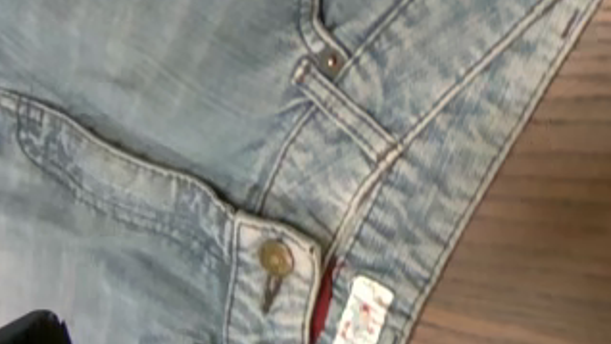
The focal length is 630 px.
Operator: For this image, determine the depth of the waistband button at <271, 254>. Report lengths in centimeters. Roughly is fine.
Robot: Estimated at 29 cm.
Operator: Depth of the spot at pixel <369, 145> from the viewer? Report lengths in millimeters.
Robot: 261 mm.
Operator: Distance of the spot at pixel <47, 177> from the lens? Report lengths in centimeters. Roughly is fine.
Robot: Looks like 35 cm.
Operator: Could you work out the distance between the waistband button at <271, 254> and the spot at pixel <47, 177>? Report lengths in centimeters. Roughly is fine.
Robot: They're about 14 cm apart.
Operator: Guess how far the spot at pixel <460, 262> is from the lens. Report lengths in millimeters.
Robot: Close to 250 mm.
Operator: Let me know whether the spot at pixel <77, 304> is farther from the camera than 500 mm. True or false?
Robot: false
